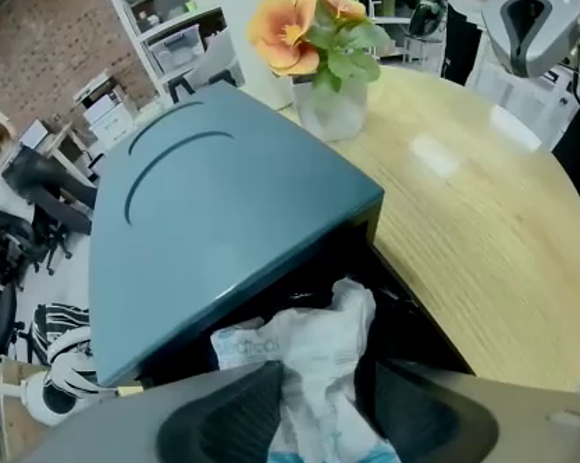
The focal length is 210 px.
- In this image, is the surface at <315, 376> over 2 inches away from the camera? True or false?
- True
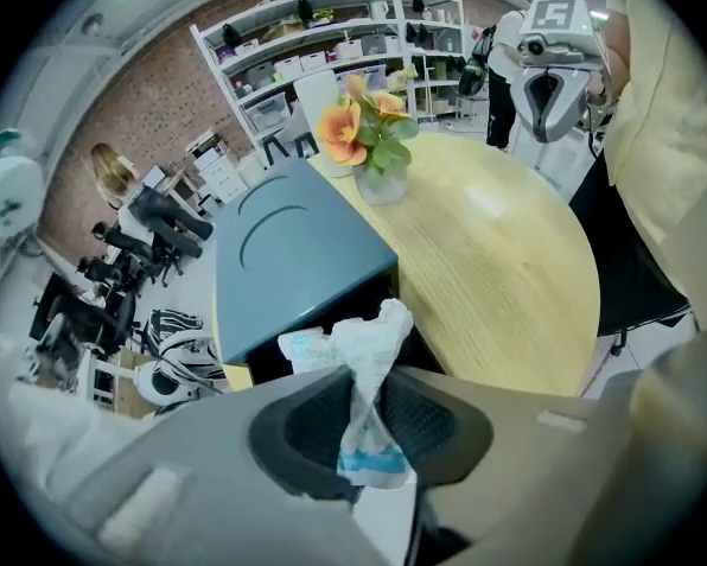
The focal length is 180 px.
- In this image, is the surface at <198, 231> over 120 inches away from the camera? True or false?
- False
